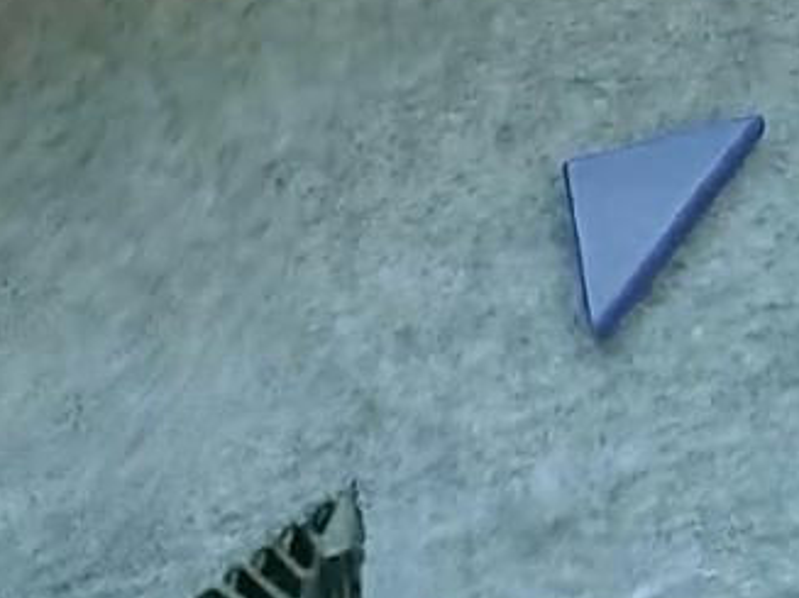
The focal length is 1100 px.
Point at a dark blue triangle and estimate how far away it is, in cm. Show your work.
Pixel: (638, 196)
Edges: (587, 156), (688, 233)
Size in the image = √((688 - 587)² + (233 - 156)²) = 127 px
Real size ≈ 3.2 cm
Distance = focal length × real size / size in the image = 1100 × 3.2 / 127 = 27.7 cm
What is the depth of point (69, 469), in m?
0.295
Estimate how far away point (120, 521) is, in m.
0.282
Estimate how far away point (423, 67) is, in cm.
31.5
